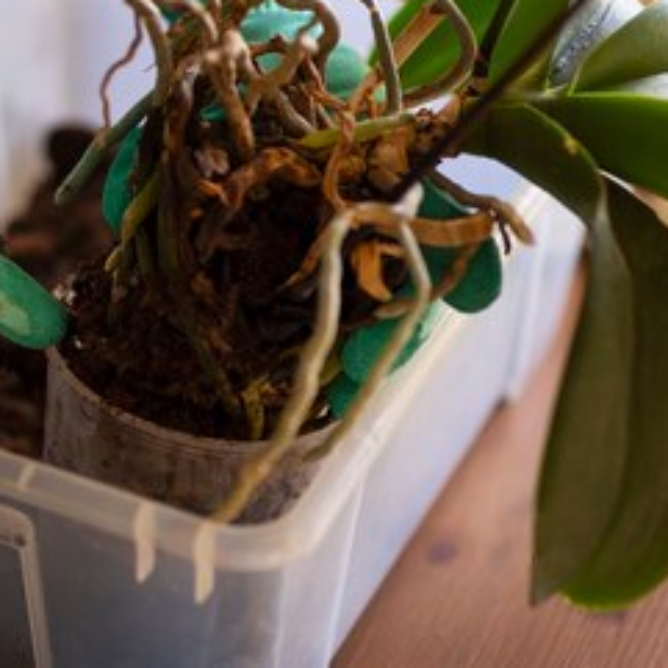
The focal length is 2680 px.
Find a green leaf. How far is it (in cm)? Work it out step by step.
Position in the image: (619, 383)
Edges: (575, 139), (641, 594)
Apparent size = sqrt((641 - 575)**2 + (594 - 139)**2) = 460 px
True size ~ 14.1 cm
Depth = focal length * true size / apparent size = 2680 * 14.1 / 460 = 82.1 cm
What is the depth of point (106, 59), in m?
1.262
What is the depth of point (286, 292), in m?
0.850
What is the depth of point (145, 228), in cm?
87.1
